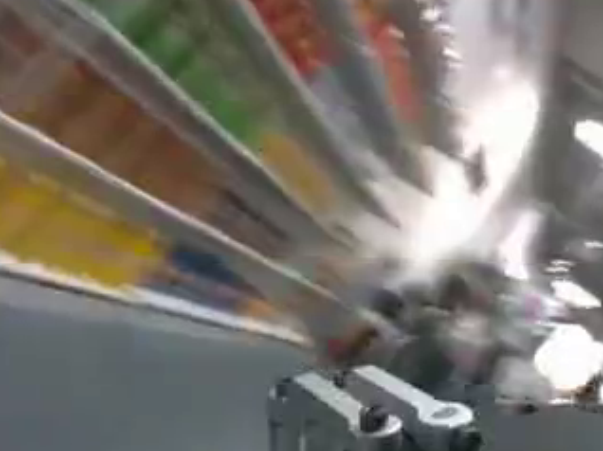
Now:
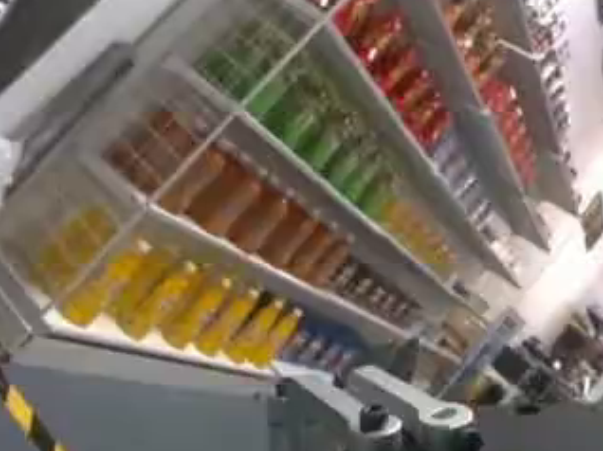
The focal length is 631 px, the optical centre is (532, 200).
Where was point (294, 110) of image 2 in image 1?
[158, 24]
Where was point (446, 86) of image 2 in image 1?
[325, 18]
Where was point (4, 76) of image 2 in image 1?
out of view
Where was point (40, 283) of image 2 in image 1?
out of view
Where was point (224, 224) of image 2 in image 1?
[80, 138]
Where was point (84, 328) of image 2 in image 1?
out of view
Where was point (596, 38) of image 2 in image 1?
out of view
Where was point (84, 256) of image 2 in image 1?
out of view
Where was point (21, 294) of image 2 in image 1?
out of view
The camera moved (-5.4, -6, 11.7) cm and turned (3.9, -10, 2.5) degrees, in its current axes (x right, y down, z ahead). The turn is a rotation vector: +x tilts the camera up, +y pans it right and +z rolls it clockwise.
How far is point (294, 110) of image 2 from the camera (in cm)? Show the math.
In image 1: (158, 24)
Lens distortion: small
Without the rotation = (158, 24) rotated by (-3.9, 10, -2.5) degrees = (293, 94)
Shift in y = 94 - 110 = -16 px
Pixels from centre = 94 - 200 = -106 px
Depth = (focal length · move down - pixels from centre · move ahead) / shift = (631 · (-6) - (-106) · 11.7) / (-16) = (-3786 - (-1240.2)) / (-16) = -2545.8 / (-16) = 159.1 cm
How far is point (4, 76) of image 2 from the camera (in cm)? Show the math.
In image 1: out of view, so can't triangulate
Estimated depth ≈ 67.1 cm
